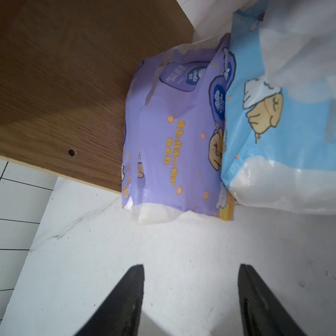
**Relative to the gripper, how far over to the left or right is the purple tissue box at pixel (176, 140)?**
1.3 centimetres to the left

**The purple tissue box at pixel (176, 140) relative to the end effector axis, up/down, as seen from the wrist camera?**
4.1 centimetres up

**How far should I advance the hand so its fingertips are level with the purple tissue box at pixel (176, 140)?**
7.4 centimetres

